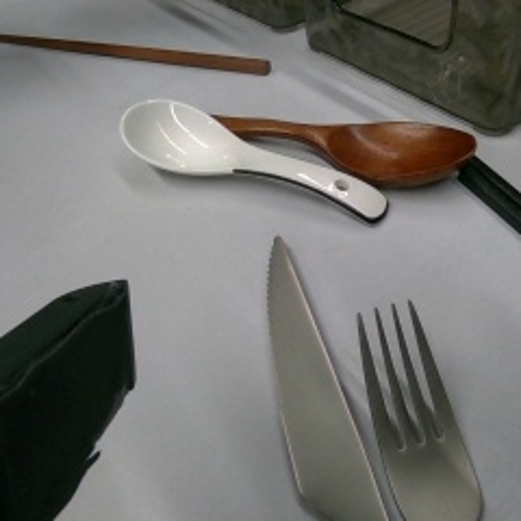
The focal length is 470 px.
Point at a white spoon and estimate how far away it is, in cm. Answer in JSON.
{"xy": [174, 135], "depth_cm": 23.0}
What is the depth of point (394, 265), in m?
0.179
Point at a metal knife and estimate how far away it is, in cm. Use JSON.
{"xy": [337, 487], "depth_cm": 12.8}
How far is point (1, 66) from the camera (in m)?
0.335
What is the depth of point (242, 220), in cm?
20.4
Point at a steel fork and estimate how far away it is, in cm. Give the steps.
Position in the image: (424, 450)
Opposite edges: (377, 430), (449, 406)
Span in the image = √((449 - 377)² + (430 - 406)²) = 76 px
Physical span ≈ 2.3 cm
Distance from the camera = focal length × physical span / span in the image = 470 × 2.3 / 76 = 14.2 cm
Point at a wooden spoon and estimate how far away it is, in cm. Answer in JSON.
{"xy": [400, 155], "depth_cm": 20.1}
